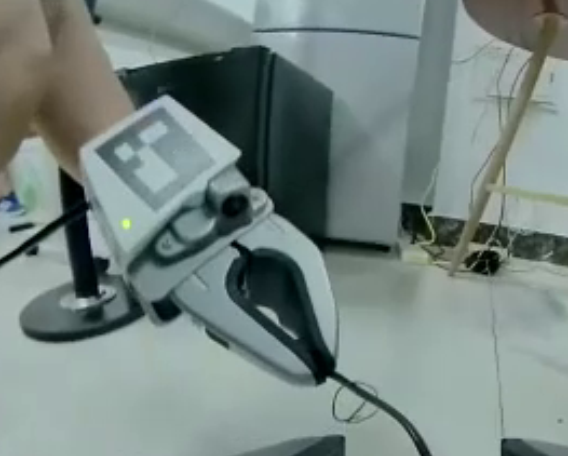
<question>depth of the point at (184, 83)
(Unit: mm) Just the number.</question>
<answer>672</answer>
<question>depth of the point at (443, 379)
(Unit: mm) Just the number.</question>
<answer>382</answer>
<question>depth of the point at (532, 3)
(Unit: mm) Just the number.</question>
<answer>497</answer>
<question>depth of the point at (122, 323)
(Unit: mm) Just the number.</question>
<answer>624</answer>
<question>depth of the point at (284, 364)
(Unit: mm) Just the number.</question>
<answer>186</answer>
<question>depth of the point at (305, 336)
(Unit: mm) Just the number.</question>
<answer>205</answer>
